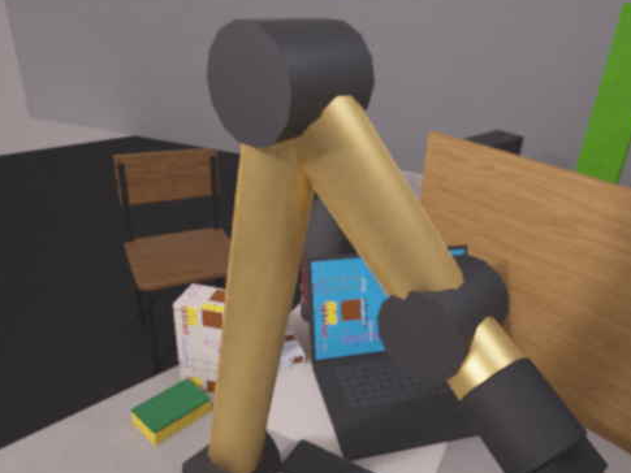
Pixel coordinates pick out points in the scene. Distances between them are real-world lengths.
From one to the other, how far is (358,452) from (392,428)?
0.08 metres

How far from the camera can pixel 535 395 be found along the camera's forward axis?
0.39 metres

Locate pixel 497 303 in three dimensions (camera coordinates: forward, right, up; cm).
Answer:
(45.2, 16.2, -5.9)

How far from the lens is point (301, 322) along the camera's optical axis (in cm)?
113.5

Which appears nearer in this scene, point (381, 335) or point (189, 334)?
point (381, 335)

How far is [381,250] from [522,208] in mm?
864

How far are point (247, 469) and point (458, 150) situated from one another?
90.1 centimetres

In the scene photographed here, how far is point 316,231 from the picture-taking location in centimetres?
103.2

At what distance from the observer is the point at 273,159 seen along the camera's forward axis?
40.3cm

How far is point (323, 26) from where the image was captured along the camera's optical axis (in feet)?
1.26

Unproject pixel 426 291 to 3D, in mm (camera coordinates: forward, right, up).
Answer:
(423, 91, -46)

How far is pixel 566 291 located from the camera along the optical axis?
113.8 cm

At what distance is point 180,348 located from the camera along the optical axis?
2.986ft

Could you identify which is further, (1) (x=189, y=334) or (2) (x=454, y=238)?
(2) (x=454, y=238)

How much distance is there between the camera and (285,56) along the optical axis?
341 millimetres

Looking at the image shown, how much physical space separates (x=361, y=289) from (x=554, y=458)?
0.65m

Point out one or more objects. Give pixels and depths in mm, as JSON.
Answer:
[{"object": "sponge", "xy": [171, 411], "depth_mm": 856}]
